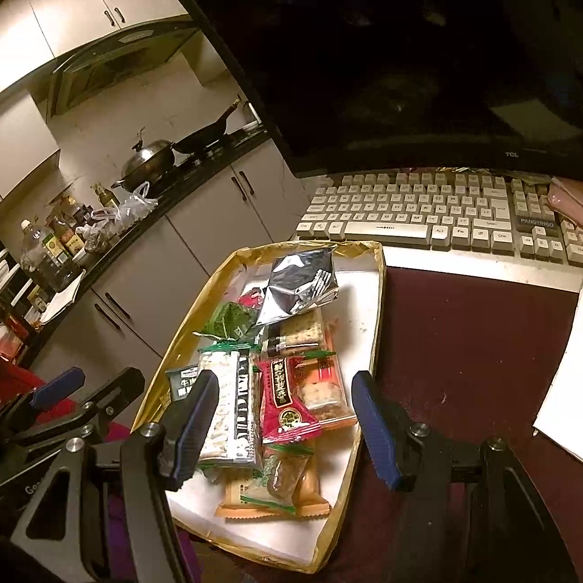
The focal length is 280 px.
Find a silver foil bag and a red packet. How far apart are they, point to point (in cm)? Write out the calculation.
Silver foil bag: pixel (302, 287), depth ≈ 21.2 cm
Red packet: pixel (284, 399), depth ≈ 15.5 cm
Gap across the image ≈ 6.9 cm
Depth gap = 21.2 − 15.5 = 5.7 cm
Total distance = √(gap across the image² + depth gap²) = √(6.9² + 5.7²) = 8.9 cm
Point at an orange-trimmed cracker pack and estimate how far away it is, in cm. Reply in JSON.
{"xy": [310, 495], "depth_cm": 14.7}
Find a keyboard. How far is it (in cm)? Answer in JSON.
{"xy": [445, 211], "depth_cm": 26.3}
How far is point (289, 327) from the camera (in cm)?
21.1
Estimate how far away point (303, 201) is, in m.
1.439
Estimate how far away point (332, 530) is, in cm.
11.5
